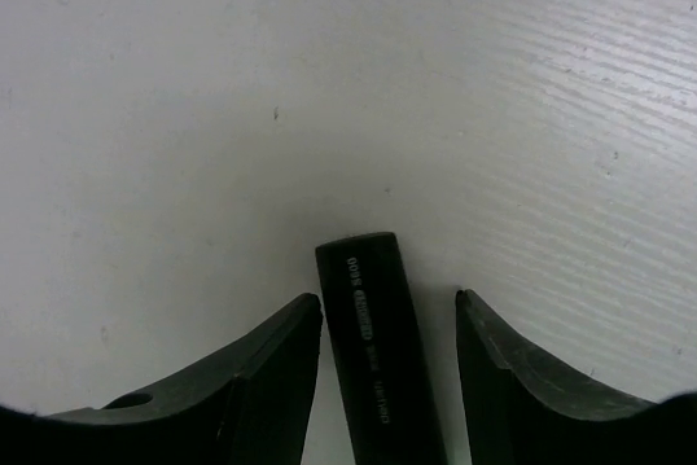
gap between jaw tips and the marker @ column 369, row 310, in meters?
0.012 m

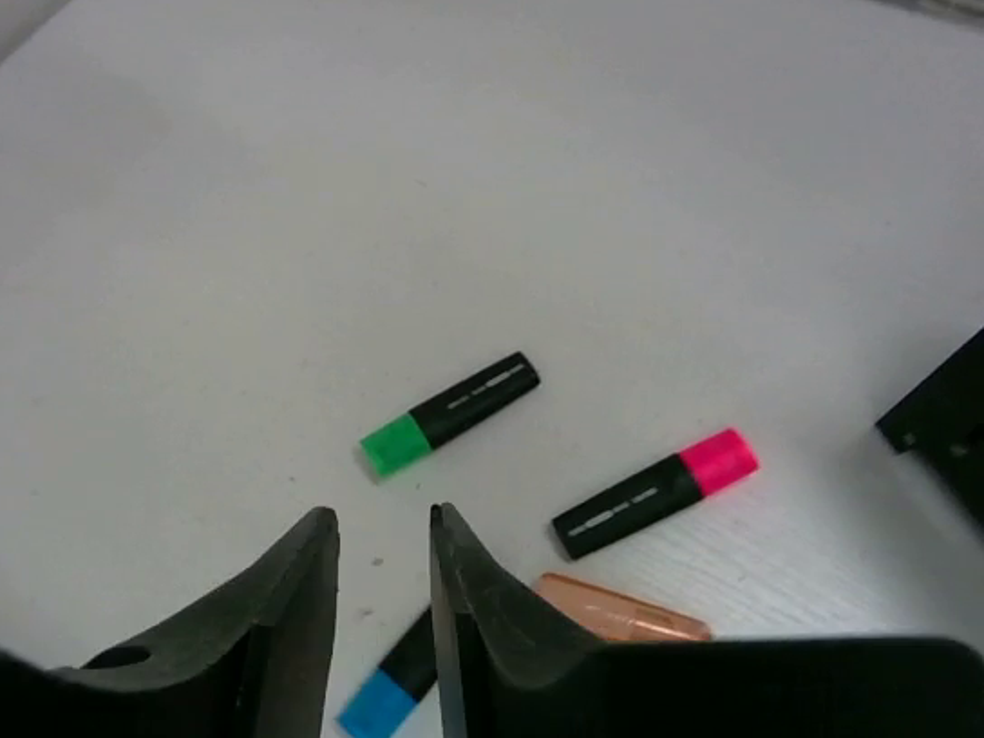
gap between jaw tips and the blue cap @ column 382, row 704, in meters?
0.221 m

